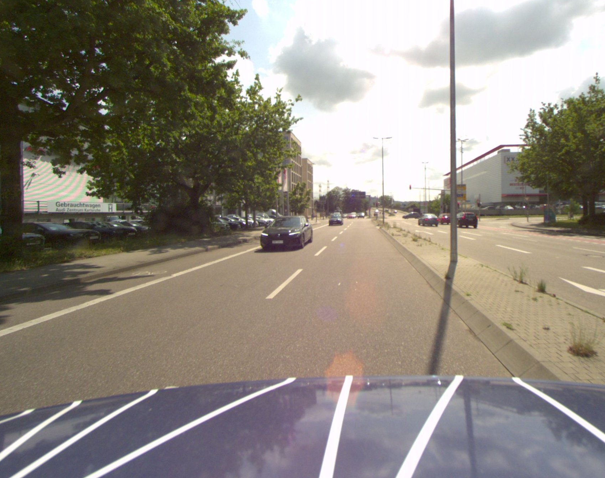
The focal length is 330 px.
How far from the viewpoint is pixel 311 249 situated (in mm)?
15047

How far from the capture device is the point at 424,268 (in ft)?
25.9

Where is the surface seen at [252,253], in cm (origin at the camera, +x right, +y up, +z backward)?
(-202, -58, -1469)

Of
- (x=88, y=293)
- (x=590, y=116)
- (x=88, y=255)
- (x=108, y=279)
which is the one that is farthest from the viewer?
(x=590, y=116)

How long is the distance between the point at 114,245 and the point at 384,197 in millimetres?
27690

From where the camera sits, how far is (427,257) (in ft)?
30.8

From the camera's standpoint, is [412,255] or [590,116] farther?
[590,116]

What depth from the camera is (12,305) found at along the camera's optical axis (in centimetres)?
757

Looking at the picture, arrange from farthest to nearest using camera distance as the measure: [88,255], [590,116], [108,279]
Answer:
[590,116] → [88,255] → [108,279]

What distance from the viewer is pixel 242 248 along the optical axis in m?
17.2

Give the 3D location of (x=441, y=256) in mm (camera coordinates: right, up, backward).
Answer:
(4412, -542, -9758)

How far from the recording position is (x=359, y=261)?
1071 cm

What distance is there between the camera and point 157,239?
19.1 metres

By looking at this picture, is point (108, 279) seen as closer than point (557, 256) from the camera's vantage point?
Yes

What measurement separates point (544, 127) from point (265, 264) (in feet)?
105

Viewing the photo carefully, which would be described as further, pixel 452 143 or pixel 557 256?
pixel 557 256

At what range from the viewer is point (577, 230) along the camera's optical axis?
26378 millimetres

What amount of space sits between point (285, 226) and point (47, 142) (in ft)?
31.4

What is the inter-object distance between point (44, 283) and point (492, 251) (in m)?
14.1

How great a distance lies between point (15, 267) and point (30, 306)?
4.20 meters

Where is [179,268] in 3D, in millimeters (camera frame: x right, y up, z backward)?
(-3901, -911, -11541)

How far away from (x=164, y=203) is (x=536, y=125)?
33.2 metres

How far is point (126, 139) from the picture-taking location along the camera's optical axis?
1397 cm
